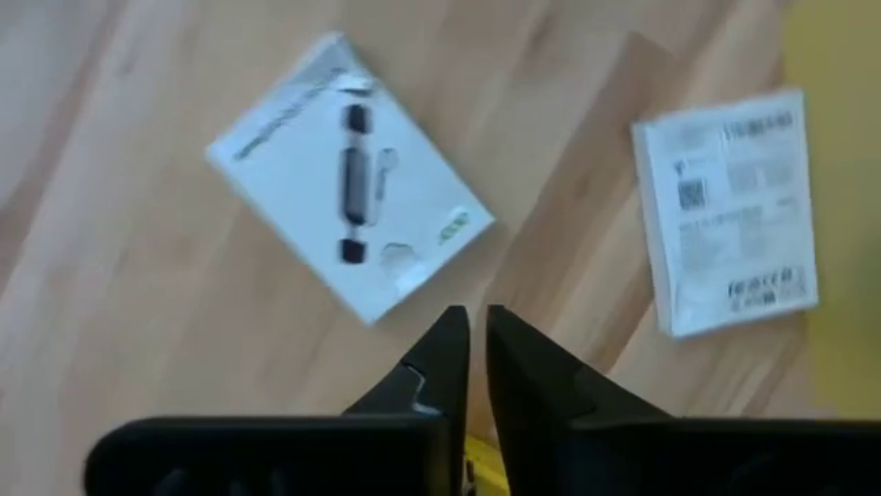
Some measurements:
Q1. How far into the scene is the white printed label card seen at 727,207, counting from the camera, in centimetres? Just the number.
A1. 23.3

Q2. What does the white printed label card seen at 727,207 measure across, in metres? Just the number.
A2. 0.089

